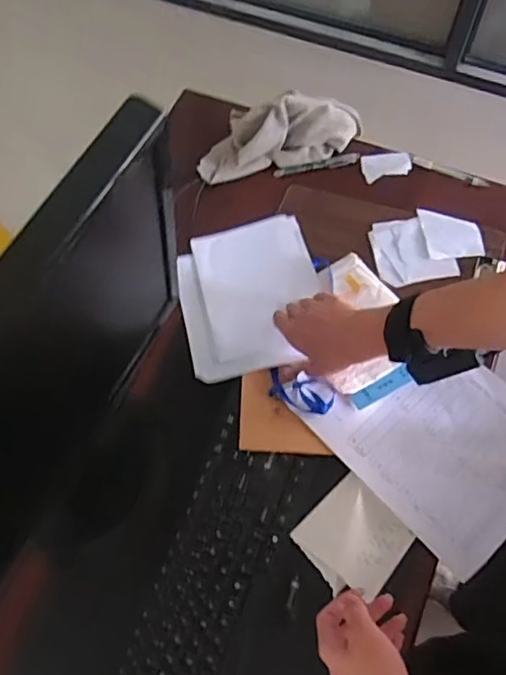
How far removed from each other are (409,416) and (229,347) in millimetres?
236

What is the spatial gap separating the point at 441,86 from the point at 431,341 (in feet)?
5.588

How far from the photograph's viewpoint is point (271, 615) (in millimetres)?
599

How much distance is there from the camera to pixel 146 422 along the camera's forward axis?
0.686 m

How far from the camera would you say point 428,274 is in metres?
0.788

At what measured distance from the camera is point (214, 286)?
804 mm

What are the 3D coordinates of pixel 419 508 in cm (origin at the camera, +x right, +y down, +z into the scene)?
(18.8, 19.7, 64.8)

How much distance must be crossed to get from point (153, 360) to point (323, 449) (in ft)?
0.768

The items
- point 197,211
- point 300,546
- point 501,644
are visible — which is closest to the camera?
point 501,644

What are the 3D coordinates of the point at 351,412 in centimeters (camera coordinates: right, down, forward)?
(11.6, 9.3, 69.0)

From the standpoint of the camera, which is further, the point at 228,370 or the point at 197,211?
the point at 197,211

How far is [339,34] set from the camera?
1.968 metres

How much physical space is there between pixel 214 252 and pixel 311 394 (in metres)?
0.269

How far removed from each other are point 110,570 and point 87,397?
202 millimetres

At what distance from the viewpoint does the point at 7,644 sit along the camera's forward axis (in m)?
0.552

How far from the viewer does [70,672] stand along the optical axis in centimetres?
55.6

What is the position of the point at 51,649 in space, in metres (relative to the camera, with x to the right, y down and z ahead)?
(-0.203, 0.314, 0.562)

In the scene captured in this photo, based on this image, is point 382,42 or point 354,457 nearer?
point 354,457

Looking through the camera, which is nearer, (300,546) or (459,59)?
(300,546)

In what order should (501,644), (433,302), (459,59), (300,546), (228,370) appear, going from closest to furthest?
(433,302), (501,644), (300,546), (228,370), (459,59)

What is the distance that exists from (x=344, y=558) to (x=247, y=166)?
0.577 metres

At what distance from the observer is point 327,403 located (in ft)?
2.255

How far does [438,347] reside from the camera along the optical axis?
51.9 cm
